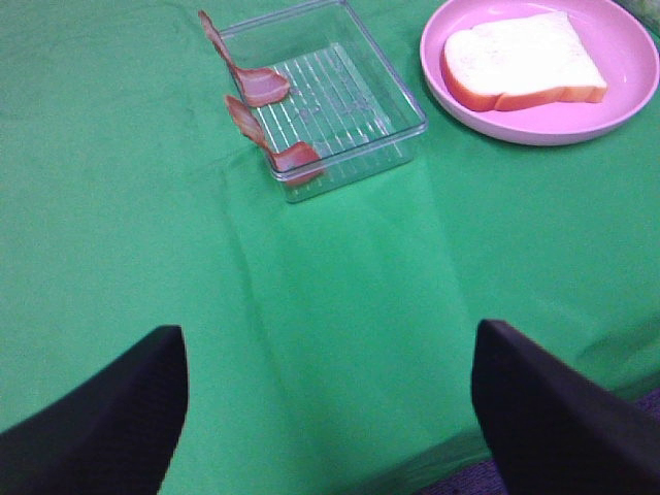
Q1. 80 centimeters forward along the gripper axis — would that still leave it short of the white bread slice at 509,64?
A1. No.

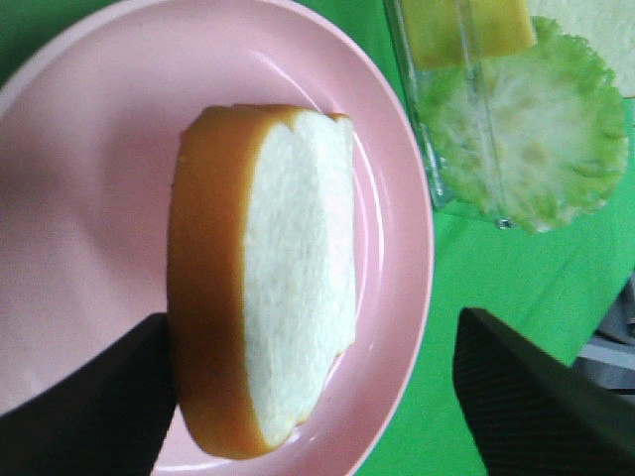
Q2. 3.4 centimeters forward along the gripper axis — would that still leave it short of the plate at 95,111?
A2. Yes.

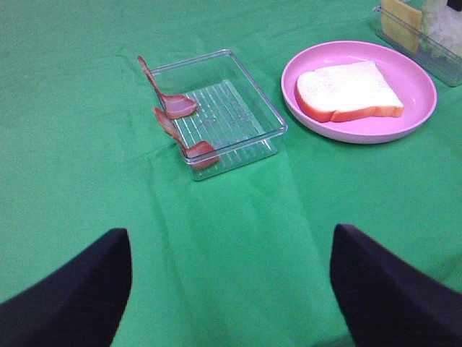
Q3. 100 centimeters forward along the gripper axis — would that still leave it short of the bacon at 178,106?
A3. No.

